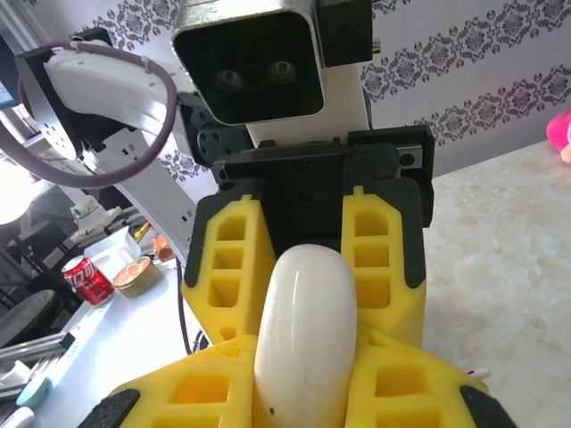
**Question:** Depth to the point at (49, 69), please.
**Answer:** I'd estimate 0.328 m.

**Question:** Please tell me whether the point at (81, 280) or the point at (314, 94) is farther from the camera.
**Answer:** The point at (81, 280) is the farther one.

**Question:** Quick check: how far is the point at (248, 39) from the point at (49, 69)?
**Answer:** I'd say 0.325 m.

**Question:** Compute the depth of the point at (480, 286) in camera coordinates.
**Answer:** Around 0.433 m.

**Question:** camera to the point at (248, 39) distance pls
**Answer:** 0.099 m.

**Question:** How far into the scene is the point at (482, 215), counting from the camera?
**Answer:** Estimated at 0.536 m.

